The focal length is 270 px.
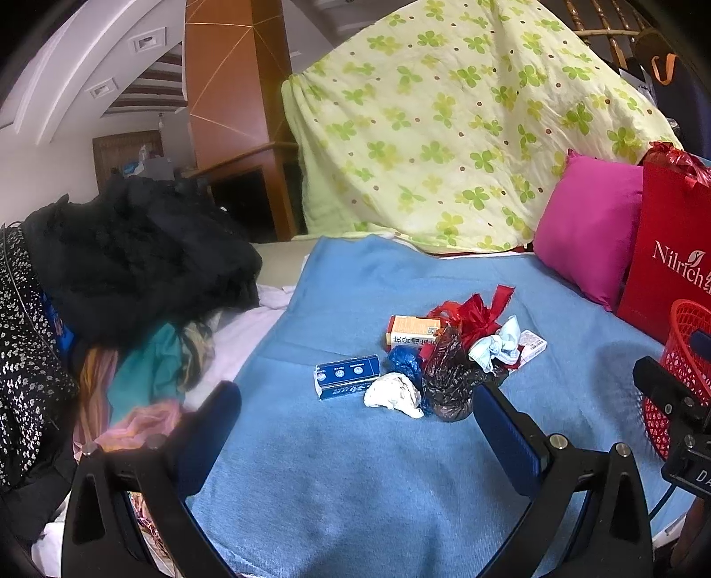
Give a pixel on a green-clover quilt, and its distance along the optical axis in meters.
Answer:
(445, 134), 0.857 meters

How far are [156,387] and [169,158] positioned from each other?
15.802ft

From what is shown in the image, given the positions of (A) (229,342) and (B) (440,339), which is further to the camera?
(A) (229,342)

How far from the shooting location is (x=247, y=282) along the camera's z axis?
702mm

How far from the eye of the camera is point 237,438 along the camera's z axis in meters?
0.321

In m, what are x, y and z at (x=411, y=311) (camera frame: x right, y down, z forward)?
(0.115, 0.012, 0.544)

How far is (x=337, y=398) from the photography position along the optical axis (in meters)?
0.367

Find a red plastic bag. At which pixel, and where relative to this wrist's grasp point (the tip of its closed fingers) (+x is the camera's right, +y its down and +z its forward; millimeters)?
[476, 314], offset (172, -22, 229)

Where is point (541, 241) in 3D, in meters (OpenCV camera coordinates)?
(0.529, -0.182, 0.629)

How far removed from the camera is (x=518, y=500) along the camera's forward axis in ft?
0.607

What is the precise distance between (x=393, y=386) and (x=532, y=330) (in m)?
0.283

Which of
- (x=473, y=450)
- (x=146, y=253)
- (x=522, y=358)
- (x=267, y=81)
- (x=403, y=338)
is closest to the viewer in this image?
(x=473, y=450)

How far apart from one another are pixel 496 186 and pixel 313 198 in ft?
2.450

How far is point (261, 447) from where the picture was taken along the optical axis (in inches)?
12.03

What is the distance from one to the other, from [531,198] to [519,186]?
0.070 meters

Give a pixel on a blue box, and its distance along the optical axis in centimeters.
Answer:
(347,376), 34.0 centimeters

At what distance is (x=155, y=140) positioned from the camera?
2.956 meters

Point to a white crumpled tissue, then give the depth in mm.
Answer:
(393, 395), 316 mm

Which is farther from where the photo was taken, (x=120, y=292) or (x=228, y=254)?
(x=228, y=254)

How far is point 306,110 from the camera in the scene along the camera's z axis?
2.892 ft

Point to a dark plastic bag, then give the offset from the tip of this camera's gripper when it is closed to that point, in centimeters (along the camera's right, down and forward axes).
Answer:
(449, 383), offset (11.0, 5.6, 16.4)

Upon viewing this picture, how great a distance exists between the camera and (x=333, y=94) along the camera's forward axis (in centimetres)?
86.7

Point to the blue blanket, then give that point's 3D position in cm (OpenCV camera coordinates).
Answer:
(356, 489), at (0.1, 19.9, 24.5)
